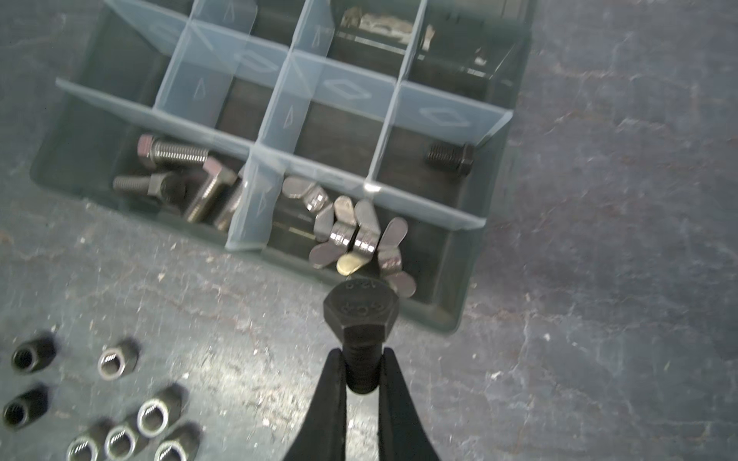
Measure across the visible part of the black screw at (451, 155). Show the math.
Physical size ≈ 3.3 cm
Edges: (429, 149), (472, 162)
Size in pixels = √((472 − 429)² + (162 − 149)²) = 45 px
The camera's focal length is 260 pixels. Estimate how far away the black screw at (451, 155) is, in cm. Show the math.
Depth = focal length × physical size ÷ size in pixels = 260 × 3.3 ÷ 45 = 19.1 cm
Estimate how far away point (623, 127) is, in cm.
21.1
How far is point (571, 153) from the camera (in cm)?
21.0
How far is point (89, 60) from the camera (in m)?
0.185
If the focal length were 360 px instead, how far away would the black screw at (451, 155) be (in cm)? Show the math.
Depth = focal length × physical size ÷ size in pixels = 360 × 3.3 ÷ 45 = 26.4 cm
